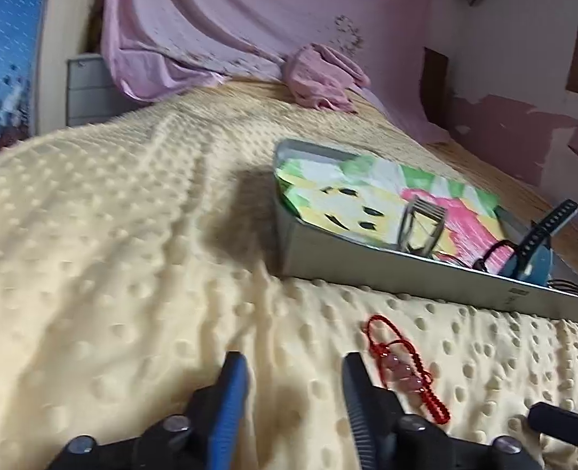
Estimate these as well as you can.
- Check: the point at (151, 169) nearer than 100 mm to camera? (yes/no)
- No.
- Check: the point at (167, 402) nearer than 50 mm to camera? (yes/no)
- No.
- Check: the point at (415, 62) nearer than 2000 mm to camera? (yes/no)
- Yes.
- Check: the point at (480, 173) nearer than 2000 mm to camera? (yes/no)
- Yes.
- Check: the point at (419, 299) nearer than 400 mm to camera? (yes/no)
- Yes.
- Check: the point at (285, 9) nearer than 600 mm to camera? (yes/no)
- No.
